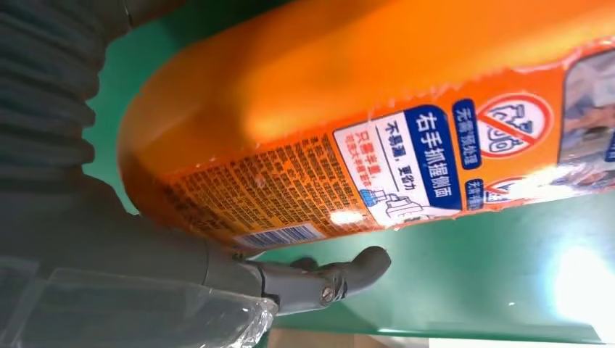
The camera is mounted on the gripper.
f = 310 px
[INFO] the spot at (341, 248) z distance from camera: 296 millimeters
